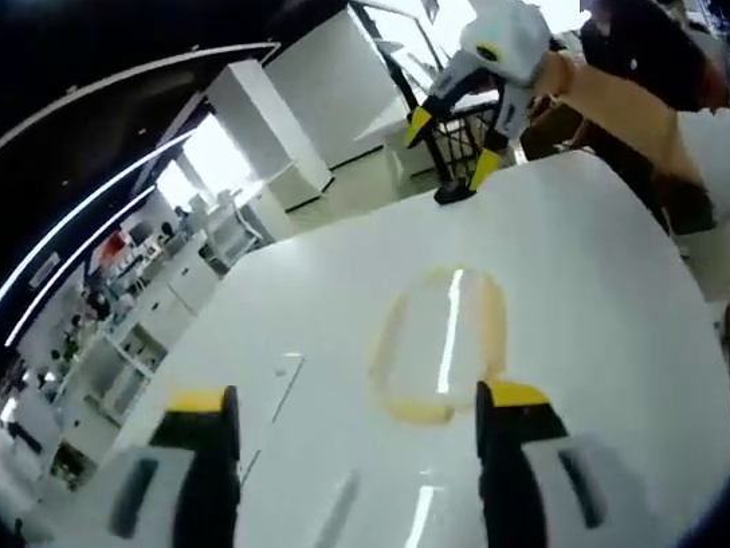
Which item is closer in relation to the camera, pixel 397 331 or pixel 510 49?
pixel 510 49

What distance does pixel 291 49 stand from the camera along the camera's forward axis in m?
3.637

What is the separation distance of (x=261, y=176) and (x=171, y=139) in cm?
218.9

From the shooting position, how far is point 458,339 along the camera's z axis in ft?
1.051

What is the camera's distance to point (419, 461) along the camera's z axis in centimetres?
23.0

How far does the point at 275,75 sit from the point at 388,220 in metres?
5.054

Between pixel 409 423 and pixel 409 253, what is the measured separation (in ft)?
1.018

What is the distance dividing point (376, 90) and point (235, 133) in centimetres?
245.8

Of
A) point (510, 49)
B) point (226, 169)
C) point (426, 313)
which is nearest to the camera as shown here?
point (510, 49)

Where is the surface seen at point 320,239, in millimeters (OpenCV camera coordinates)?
(-123, -93, 767)

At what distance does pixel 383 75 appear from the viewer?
377.3 centimetres

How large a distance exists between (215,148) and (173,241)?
6.433ft

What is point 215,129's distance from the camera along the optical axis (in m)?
4.066

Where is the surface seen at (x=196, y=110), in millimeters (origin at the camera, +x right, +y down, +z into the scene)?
(-3068, -2941, 3860)

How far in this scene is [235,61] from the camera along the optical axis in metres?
3.256

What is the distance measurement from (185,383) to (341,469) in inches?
19.52

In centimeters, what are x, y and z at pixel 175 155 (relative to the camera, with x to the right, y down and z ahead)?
(-388.6, -238.3, 446.7)

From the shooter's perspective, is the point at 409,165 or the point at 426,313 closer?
the point at 426,313

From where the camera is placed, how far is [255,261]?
0.926 metres

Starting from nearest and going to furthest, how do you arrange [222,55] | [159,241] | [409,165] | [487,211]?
[487,211] → [409,165] → [222,55] → [159,241]

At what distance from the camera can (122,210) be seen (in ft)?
13.343

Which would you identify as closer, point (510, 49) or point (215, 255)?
point (510, 49)

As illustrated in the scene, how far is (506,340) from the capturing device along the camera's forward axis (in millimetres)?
283
